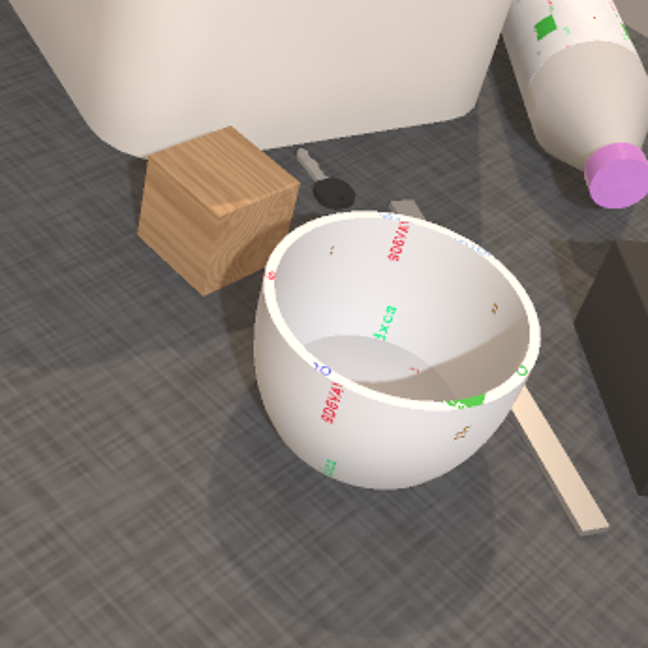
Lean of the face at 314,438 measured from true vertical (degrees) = 12°
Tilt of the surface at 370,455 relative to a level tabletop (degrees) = 81°
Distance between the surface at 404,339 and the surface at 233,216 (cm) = 9 cm
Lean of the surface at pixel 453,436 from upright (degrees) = 3°
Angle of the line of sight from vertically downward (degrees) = 48°
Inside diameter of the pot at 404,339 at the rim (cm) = 10 cm
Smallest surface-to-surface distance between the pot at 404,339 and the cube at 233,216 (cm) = 3 cm
